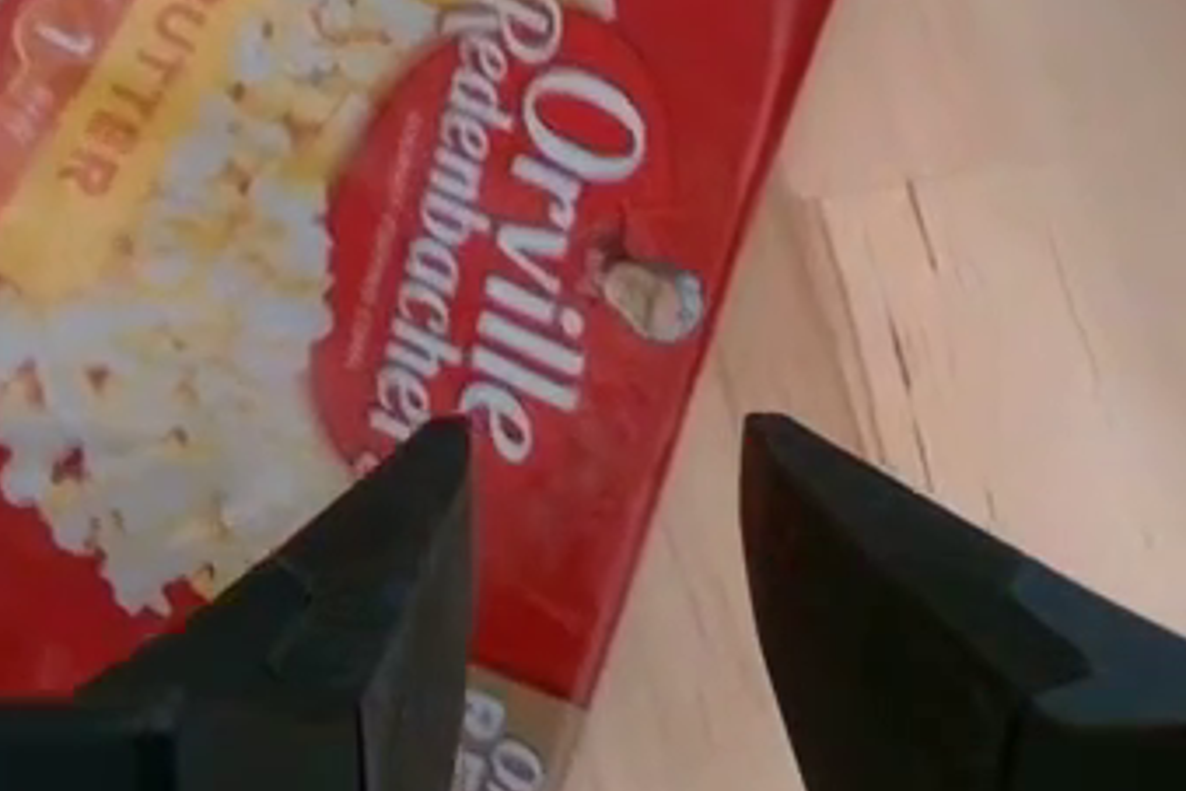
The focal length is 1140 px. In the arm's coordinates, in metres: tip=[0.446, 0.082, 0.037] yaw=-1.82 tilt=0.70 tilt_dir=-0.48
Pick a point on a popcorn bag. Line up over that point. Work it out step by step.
Popcorn bag: at (323, 187)
Where the gripper would land: (560, 489)
Offset right in the image ≈ -0.031 m
Offset up in the image ≈ 0.036 m
Image right, in the arm's axes = (cos(yaw), sin(yaw)) = (cos(-1.82), sin(-1.82)) = (-0.247, -0.969)
Image up, in the arm's axes = (-sin(yaw), cos(yaw)) = (0.969, -0.247)
Move = offset right * image right + offset up * image up = -0.031 * (-0.247, -0.969) + 0.036 * (0.969, -0.247) = (0.043, 0.021) m
Goal = tip + move = (0.446, 0.082) + (0.043, 0.021) = (0.489, 0.103) m
Distance to move = sqrt(0.043^2 + 0.021^2) = 0.048 m
Lined up before the move (within 0.02 m)? 0.048 >= 0.02, so no
